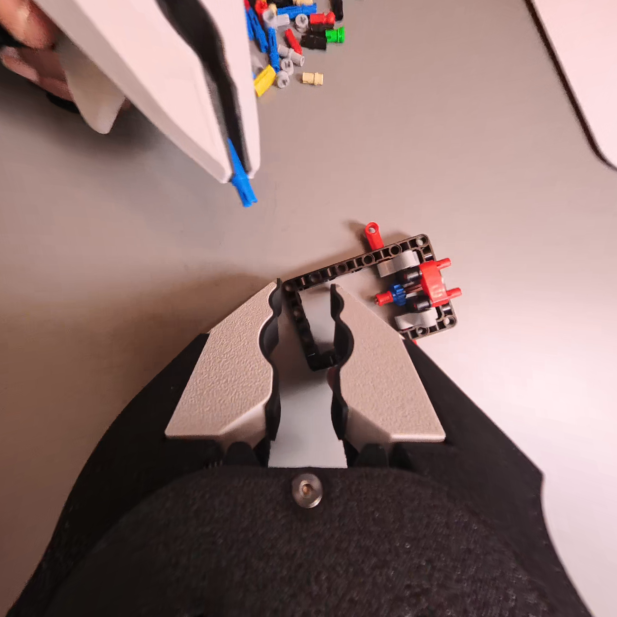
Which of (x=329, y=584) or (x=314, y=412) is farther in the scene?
(x=314, y=412)

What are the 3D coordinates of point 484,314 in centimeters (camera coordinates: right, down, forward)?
(10.6, 0.4, 15.6)

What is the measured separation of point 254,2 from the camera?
157 millimetres

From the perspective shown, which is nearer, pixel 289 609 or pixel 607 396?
pixel 289 609

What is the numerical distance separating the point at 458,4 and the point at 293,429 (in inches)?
10.93

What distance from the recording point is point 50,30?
0.07 metres

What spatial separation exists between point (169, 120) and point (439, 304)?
0.435ft

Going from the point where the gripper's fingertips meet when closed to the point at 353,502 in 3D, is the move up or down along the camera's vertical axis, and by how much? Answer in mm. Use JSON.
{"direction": "down", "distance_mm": 50}

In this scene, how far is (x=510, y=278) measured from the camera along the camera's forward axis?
15.6 cm

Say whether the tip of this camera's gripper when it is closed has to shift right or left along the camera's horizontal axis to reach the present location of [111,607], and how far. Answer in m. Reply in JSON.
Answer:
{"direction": "left", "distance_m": 0.028}

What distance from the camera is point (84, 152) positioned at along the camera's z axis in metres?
0.16

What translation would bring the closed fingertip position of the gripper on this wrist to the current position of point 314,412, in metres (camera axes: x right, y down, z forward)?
(0.004, 0.078, 0.006)

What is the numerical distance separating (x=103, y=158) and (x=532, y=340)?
287mm

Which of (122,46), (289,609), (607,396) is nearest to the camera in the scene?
(289,609)

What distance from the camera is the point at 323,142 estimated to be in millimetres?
159

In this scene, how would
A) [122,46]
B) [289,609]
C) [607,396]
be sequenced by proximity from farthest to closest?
[607,396], [122,46], [289,609]

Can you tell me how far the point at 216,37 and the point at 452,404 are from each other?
4.82 inches

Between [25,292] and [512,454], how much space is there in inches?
9.92

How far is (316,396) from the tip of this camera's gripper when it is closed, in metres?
0.07

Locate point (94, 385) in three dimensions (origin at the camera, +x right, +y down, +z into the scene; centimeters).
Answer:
(-13.5, 4.9, 16.3)

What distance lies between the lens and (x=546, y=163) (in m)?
0.15

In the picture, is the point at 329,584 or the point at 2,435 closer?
the point at 329,584

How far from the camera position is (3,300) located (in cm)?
16.4

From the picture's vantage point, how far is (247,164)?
3.26 inches

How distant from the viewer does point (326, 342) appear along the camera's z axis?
0.521 ft

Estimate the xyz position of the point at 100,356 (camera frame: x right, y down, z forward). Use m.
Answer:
(-0.130, 0.030, 0.162)

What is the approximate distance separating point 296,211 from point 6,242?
184 mm
